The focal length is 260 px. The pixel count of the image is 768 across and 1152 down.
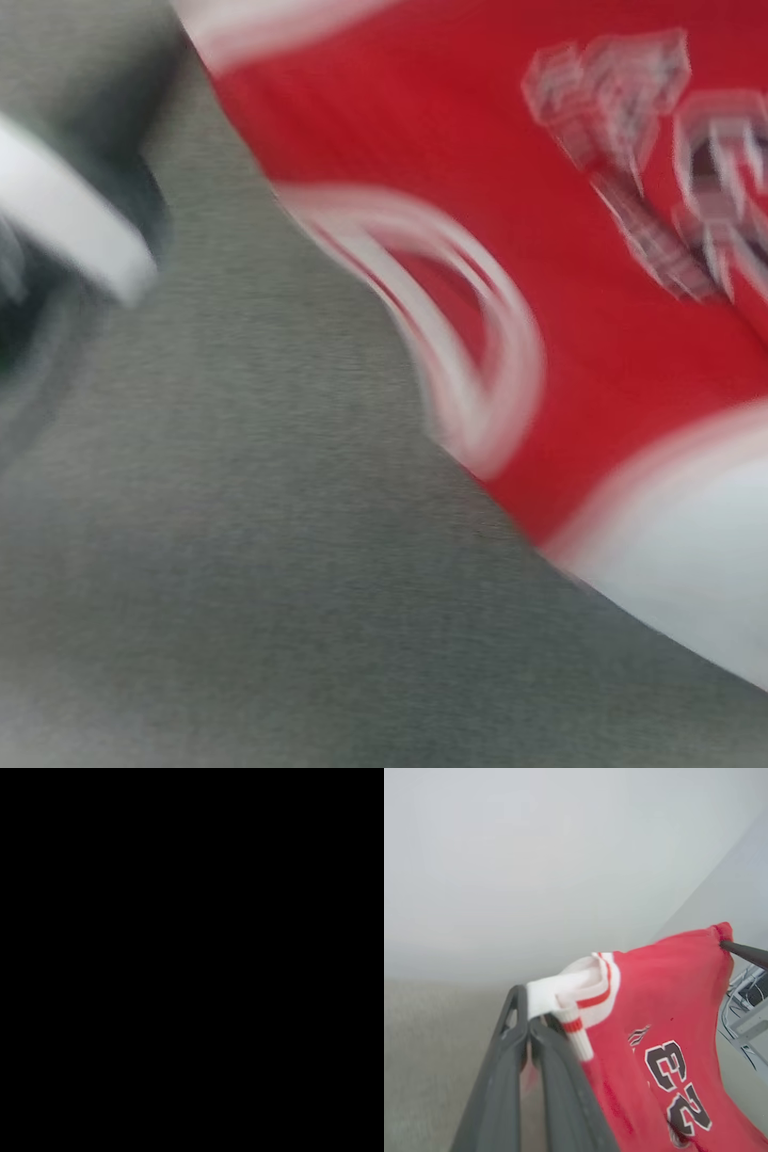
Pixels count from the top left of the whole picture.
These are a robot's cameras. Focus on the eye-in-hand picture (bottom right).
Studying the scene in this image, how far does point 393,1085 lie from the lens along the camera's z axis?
0.186m

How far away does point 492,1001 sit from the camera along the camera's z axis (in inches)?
12.64

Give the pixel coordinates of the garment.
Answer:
(668, 997)

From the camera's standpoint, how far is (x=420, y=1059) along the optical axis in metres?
0.215

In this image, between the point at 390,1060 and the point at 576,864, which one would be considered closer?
the point at 390,1060

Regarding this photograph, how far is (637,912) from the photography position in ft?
2.119

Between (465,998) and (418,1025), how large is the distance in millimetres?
67

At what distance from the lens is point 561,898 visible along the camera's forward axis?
50.3cm

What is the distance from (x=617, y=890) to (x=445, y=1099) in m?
0.482

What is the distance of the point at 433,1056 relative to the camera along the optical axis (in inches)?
8.81

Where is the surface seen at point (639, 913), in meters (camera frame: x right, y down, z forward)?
(0.147, -0.111, 0.653)

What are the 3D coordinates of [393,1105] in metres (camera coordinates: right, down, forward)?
(-0.135, 0.110, 0.176)

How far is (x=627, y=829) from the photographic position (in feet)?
1.512

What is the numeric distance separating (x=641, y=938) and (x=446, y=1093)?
2.031 ft

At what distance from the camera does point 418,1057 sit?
21.5 centimetres
